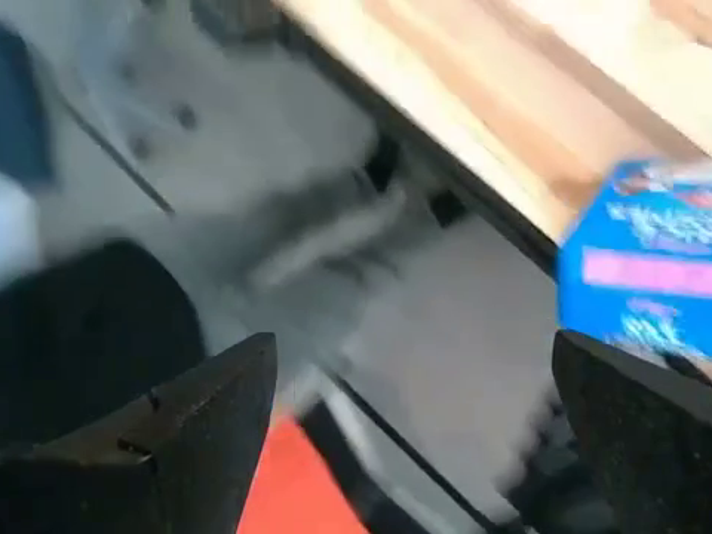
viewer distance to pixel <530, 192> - 0.301m
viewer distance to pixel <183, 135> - 1.684m
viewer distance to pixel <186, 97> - 1.588m
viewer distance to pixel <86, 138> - 1.654m
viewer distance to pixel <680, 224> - 0.180m
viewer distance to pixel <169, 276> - 0.675m
